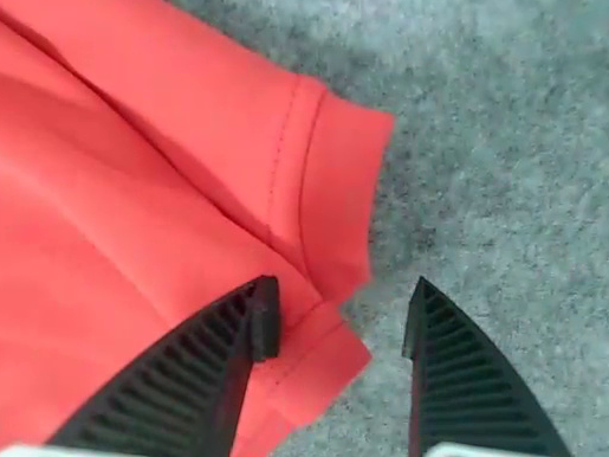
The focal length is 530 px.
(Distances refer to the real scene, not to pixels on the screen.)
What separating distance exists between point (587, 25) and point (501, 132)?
1.34 inches

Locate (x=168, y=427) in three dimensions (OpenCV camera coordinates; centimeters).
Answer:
(-2.1, 3.1, 8.5)

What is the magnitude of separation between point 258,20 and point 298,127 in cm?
3.1

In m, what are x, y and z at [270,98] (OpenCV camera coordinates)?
(-0.009, -0.033, 0.135)

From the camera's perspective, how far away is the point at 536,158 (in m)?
0.152

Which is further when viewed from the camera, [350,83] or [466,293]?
[466,293]

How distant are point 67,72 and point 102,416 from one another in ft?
0.286

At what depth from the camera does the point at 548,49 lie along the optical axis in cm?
14.0

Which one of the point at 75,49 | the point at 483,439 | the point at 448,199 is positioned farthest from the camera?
the point at 448,199

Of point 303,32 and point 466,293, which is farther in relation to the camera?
point 466,293

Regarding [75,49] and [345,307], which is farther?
[345,307]

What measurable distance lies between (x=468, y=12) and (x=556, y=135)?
4.3cm

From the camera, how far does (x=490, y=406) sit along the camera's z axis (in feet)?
0.288

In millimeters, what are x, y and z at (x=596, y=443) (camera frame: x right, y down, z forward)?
(107, 79, 197)

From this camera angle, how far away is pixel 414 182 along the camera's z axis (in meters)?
0.157

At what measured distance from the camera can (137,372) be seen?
9.5 cm

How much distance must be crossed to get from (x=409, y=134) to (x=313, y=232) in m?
0.039

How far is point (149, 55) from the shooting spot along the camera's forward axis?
0.436 feet

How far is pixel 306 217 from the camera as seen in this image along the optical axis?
14.7 cm

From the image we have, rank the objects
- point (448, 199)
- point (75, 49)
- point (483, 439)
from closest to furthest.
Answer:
1. point (483, 439)
2. point (75, 49)
3. point (448, 199)

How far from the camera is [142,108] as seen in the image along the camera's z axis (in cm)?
13.7

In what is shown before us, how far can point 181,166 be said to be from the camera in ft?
0.466

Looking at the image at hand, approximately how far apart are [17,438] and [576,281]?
0.602 ft
